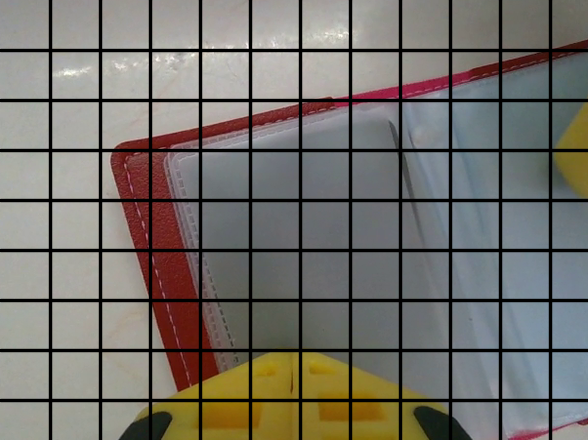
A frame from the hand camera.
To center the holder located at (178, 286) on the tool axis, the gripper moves 29mm to the left and 16mm up.
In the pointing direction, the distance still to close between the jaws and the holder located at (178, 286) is 12mm.
